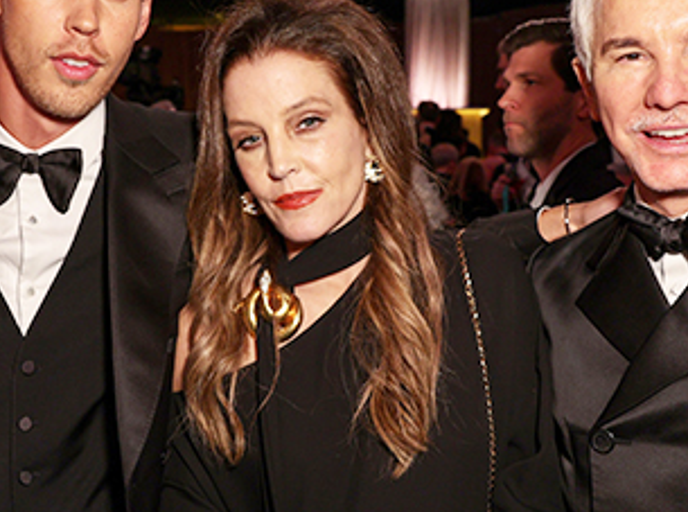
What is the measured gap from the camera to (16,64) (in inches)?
77.7

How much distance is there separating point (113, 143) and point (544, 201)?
8.28 feet

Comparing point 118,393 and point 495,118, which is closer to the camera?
point 118,393

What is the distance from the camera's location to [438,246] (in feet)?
5.93

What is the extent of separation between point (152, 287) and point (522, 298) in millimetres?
625

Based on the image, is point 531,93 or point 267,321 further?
point 531,93

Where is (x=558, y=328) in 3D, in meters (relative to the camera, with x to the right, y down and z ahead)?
(0.34, 0.12, 1.74)

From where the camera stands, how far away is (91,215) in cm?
197

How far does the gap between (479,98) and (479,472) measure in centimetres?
1486

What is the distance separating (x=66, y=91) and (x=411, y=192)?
2.20ft

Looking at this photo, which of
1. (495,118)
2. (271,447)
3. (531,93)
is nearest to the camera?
(271,447)

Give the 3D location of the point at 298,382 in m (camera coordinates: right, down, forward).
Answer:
(-0.07, 0.20, 1.72)

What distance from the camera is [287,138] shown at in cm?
171

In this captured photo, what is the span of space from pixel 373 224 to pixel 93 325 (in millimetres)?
539

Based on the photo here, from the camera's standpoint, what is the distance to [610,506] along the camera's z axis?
159 cm

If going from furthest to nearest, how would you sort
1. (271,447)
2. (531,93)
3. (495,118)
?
(495,118) → (531,93) → (271,447)

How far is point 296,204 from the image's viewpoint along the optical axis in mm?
1707

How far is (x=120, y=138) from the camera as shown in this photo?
2.02 m

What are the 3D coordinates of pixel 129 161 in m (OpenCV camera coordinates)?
(-0.40, -0.18, 2.00)

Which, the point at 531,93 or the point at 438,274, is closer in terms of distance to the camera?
the point at 438,274

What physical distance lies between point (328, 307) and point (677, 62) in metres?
0.65

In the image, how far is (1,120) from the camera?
2065mm

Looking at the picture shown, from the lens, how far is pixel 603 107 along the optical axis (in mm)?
1695
